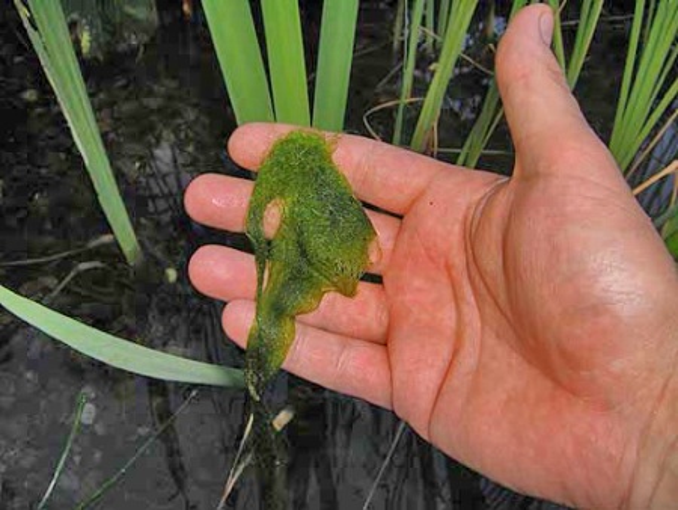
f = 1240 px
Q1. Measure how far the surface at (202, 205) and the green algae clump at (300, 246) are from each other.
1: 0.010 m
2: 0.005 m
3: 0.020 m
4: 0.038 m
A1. 4

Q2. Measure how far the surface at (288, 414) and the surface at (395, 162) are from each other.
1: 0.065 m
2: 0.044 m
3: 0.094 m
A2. 3

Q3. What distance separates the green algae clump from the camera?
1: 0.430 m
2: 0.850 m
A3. 1

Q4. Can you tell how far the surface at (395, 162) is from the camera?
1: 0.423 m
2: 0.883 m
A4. 1

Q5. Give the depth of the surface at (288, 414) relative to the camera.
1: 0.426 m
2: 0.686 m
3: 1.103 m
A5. 1

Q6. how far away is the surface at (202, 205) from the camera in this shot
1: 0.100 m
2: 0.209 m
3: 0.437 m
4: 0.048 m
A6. 3

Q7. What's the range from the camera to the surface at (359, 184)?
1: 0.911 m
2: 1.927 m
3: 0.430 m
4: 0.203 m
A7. 3

